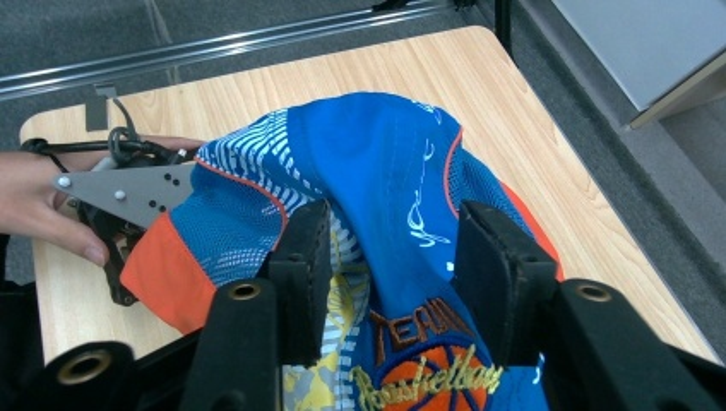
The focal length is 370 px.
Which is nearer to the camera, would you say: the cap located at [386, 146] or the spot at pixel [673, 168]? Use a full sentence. Of the cap located at [386, 146] and the spot at pixel [673, 168], the one in front from the camera's view is the cap located at [386, 146].
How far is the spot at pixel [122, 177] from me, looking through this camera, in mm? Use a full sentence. Relative to the camera, the spot at pixel [122, 177] sits at a depth of 233 mm.
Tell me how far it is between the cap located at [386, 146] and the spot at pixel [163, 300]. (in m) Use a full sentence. The actual distance between the cap located at [386, 146] and the spot at pixel [163, 300] is close to 0.123 m.
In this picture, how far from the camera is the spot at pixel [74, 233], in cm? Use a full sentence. The distance between the lens and the spot at pixel [74, 233] is 26.3 cm.
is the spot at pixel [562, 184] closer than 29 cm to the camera No
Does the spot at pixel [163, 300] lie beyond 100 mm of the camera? Yes
